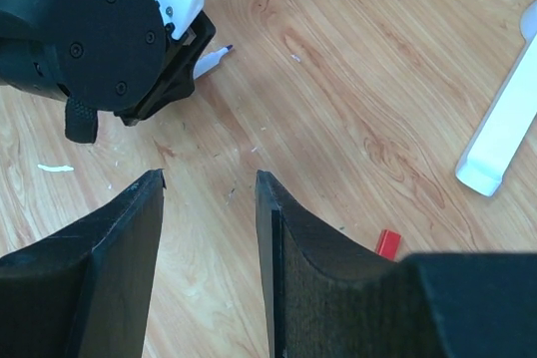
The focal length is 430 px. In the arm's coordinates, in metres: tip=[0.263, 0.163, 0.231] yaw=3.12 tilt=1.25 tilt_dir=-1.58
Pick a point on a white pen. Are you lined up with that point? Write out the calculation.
White pen: at (213, 61)
Spot straight below the gripper: (227, 248)
Gap right in the picture ≈ -0.013 m
Gap up in the picture ≈ 0.171 m
Picture right, in the arm's axes = (cos(yaw), sin(yaw)) = (cos(3.12), sin(3.12)) = (-1.000, 0.022)
Picture up, in the arm's axes = (-sin(yaw), cos(yaw)) = (-0.022, -1.000)
Move = gap right × picture right + gap up × picture up = -0.013 × (-1.000, 0.022) + 0.171 × (-0.022, -1.000) = (0.009, -0.171) m
Goal = tip + move = (0.263, 0.163) + (0.009, -0.171) = (0.272, -0.008) m
Length of the move = √(0.009² + (-0.171)²) = 0.171 m
Lined up (within 0.02 m)? 0.171 ≥ 0.02, so no
